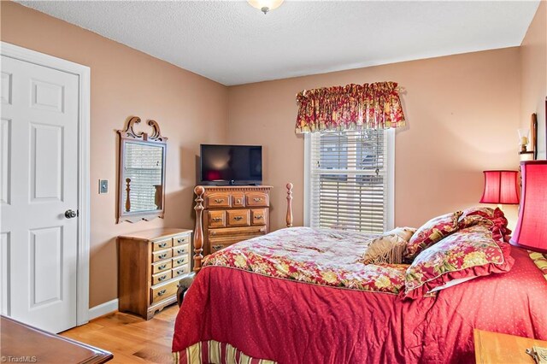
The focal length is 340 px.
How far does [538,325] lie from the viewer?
1.41m

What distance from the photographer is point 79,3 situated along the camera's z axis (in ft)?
8.44

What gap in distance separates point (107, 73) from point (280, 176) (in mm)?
2355

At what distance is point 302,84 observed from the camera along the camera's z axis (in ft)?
14.3

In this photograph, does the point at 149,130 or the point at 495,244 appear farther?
the point at 149,130

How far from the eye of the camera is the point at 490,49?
3.39 meters

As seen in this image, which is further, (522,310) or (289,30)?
(289,30)

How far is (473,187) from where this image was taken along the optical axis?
3.49 meters

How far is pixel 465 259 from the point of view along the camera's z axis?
1.57m

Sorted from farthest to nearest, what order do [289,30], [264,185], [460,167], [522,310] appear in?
[264,185], [460,167], [289,30], [522,310]

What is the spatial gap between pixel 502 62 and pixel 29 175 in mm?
4412

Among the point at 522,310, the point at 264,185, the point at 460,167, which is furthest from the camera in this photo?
the point at 264,185

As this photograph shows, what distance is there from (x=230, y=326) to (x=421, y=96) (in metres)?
3.13

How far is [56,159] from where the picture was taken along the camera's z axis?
9.23ft

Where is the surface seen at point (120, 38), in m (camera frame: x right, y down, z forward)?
(-1.46, -1.37, 3.21)

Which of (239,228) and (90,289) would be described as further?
(239,228)

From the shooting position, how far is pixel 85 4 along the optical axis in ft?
8.48

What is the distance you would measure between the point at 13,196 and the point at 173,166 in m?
1.68

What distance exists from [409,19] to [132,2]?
220 centimetres

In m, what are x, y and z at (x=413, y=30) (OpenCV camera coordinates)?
(1.24, -1.34, 2.97)

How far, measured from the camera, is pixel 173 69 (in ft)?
13.1

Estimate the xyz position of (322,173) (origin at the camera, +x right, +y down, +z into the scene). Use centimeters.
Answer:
(63, -10, 432)

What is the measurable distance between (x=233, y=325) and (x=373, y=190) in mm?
2570
